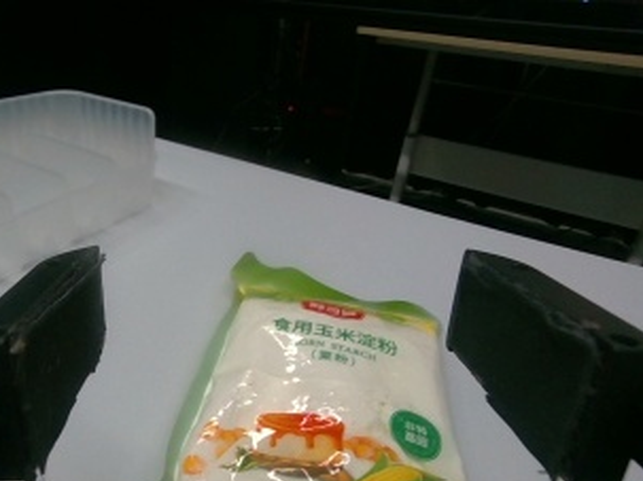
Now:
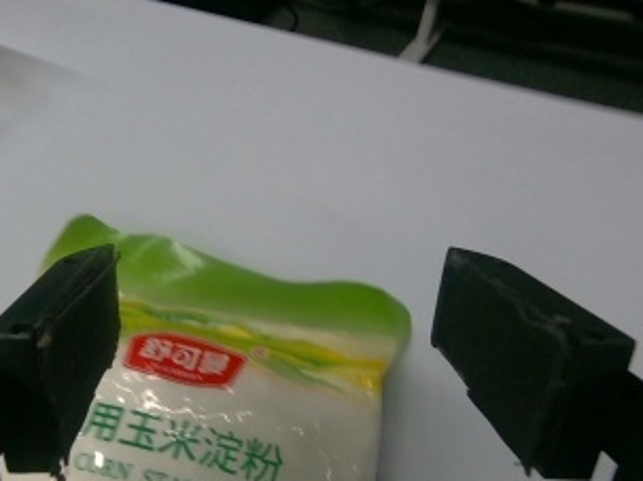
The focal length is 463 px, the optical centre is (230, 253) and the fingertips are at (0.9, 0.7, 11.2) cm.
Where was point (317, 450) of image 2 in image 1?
[415, 351]
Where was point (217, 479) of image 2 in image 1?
[368, 349]
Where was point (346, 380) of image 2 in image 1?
[419, 326]
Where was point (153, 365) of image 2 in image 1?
[319, 310]
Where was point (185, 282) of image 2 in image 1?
[314, 290]
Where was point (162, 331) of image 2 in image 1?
[316, 300]
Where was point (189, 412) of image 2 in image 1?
[345, 326]
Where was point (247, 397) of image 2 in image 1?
[372, 324]
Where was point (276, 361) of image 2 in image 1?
[381, 315]
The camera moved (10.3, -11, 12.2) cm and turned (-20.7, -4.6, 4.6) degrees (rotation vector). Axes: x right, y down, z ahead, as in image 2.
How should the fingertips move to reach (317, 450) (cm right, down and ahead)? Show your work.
Same point in image 1: (415, 351)
Lens distortion: small
With the camera's turn undone = (415, 351) rotated by (20.7, 4.6, -4.6) degrees = (460, 165)
Disparity in y = 165 - 450 = -285 px
Pixels from centre = 165 - 253 = -88 px
Depth = (focal length · move down - pixels from centre · move ahead) / disparity = (463 · (-11) - (-88) · 12.2) / (-285) = (-5093 - (-1073.6)) / (-285) = -4019.4 / (-285) = 14.1 cm
Right of the camera = (x - centre x) · depth / focal length = (317 - 230) · 14.1 / 463 = 2.6 cm
Down from the camera = (y - centre y) · depth / focal length = (450 - 253) · 14.1 / 463 = 6.0 cm
From the fingertips = (right, down, depth) - fingertips = (2.6, 6.0, 14.1) - (0.9, 0.7, 11.2) = (1.7, 5.3, 2.9) cm
If I closed now, would that point be between the fingertips? no
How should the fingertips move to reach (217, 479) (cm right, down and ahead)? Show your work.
Same point in image 1: (368, 349)
Lens distortion: small
With the camera's turn undone = (368, 349) rotated by (20.7, 4.6, -4.6) degrees = (410, 167)
Disparity in y = 167 - 479 = -312 px
Pixels from centre = 167 - 253 = -86 px
Depth = (focal length · move down - pixels from centre · move ahead) / disparity = (463 · (-11) - (-86) · 12.2) / (-312) = (-5093 - (-1049.2)) / (-312) = -4043.8 / (-312) = 13.0 cm
Right of the camera = (x - centre x) · depth / focal length = (217 - 230) · 13.0 / 463 = -0.4 cm
Down from the camera = (y - centre y) · depth / focal length = (479 - 253) · 13.0 / 463 = 6.3 cm
From the fingertips = (right, down, depth) - fingertips = (-0.4, 6.3, 13.0) - (0.9, 0.7, 11.2) = (-1.3, 5.6, 1.8) cm
If I closed now, would that point be between the fingertips? no
